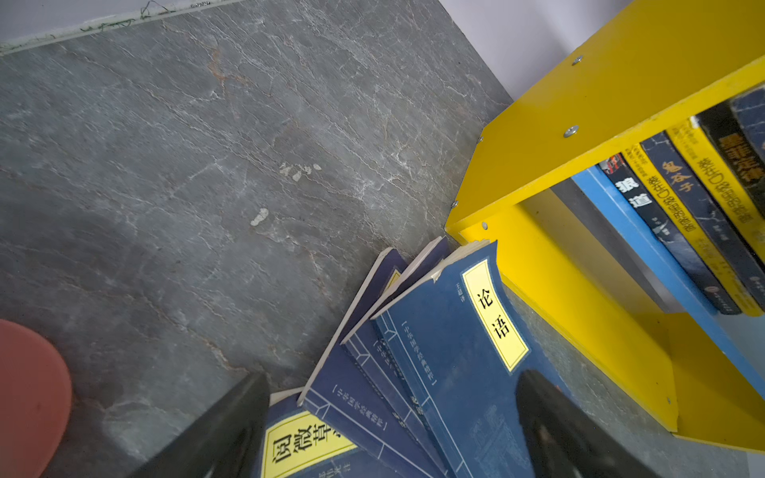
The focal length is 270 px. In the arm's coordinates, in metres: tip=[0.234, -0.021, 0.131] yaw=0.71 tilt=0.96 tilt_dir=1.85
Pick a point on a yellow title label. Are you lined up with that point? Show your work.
Yellow title label: at (511, 345)
Where the gripper would land if lowered vertically: (296, 369)
Gap right in the picture ≈ 0.178 m
Gap up in the picture ≈ 0.014 m
Picture right, in the arm's axes = (cos(yaw), sin(yaw)) = (cos(0.71), sin(0.71)) = (0.758, 0.652)
Picture up, in the arm's axes = (-sin(yaw), cos(yaw)) = (-0.652, 0.758)
Move = gap right × picture right + gap up × picture up = 0.178 × (0.758, 0.652) + 0.014 × (-0.652, 0.758) = (0.126, 0.127) m
New position = tip + move = (0.234, -0.021) + (0.126, 0.127) = (0.360, 0.106) m
Length of the move = √(0.126² + 0.127²) = 0.179 m
Lined up (within 0.02 m)? 0.179 ≥ 0.02, so no
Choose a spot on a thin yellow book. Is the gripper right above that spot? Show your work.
Thin yellow book: at (636, 158)
Where the gripper would land if lowered vertically: (296, 369)
Gap right in the picture ≈ 0.178 m
Gap up in the picture ≈ 0.129 m
Picture right, in the arm's axes = (cos(yaw), sin(yaw)) = (cos(0.71), sin(0.71)) = (0.758, 0.652)
Picture up, in the arm's axes = (-sin(yaw), cos(yaw)) = (-0.652, 0.758)
Move = gap right × picture right + gap up × picture up = 0.178 × (0.758, 0.652) + 0.129 × (-0.652, 0.758) = (0.051, 0.214) m
New position = tip + move = (0.234, -0.021) + (0.051, 0.214) = (0.285, 0.193) m
Length of the move = √(0.051² + 0.214²) = 0.220 m
Lined up (within 0.02 m)? 0.220 ≥ 0.02, so no
